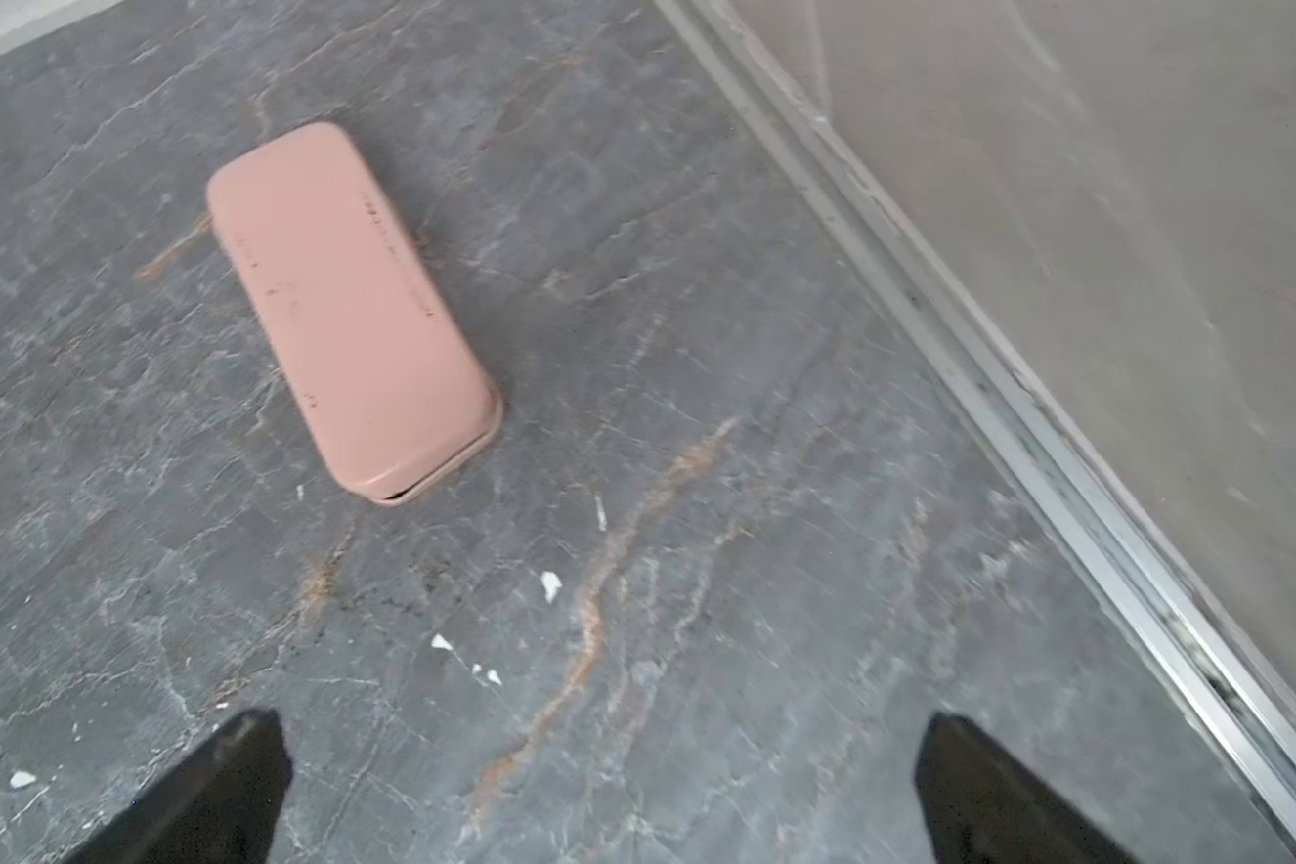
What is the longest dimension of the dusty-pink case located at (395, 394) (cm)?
Looks like 16.7 centimetres.
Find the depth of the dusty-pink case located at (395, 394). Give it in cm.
About 26.4 centimetres from the camera.
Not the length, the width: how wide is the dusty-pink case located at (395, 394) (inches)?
2.7 inches or so.
